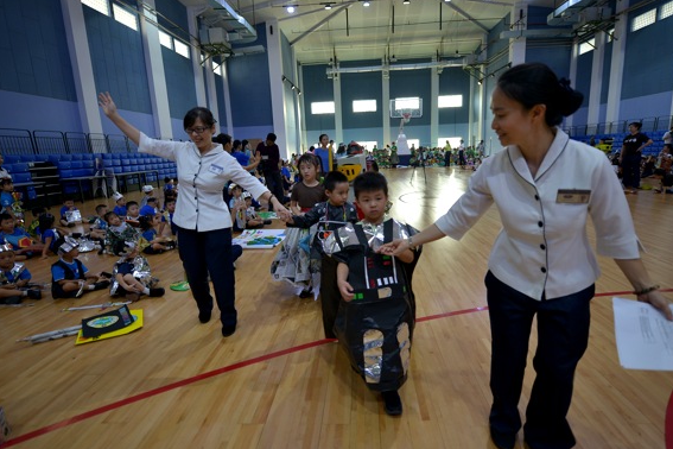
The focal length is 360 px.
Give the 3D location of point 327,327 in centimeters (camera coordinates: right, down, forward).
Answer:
(-6, 72, 252)

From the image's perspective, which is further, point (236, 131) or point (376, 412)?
point (236, 131)

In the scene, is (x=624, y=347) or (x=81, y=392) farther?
(x=81, y=392)

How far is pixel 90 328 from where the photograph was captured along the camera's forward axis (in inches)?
115

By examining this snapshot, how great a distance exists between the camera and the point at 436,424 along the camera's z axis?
1772mm

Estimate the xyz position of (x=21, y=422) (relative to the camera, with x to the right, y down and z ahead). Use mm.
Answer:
(-1693, 1064, 1976)

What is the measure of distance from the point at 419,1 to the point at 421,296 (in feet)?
60.8

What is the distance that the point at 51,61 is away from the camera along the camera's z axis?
32.3ft

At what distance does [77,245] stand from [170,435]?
9.69ft

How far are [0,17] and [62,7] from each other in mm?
1880

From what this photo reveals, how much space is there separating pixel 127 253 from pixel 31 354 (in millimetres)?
2292

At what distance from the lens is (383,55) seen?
82.3 feet

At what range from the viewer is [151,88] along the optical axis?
1350cm

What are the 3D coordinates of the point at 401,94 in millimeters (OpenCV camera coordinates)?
(4754, -9438, 25944)

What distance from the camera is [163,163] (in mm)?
14491

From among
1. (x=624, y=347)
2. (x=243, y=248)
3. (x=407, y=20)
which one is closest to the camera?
(x=624, y=347)

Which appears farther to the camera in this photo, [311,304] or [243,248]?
[243,248]

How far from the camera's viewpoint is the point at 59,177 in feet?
31.2

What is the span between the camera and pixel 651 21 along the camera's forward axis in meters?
13.6

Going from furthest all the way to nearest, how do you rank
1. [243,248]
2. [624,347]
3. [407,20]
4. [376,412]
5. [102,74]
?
[407,20], [102,74], [243,248], [376,412], [624,347]

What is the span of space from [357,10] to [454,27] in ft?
21.6

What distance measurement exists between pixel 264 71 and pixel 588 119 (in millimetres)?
16662

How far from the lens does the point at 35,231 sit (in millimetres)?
6088
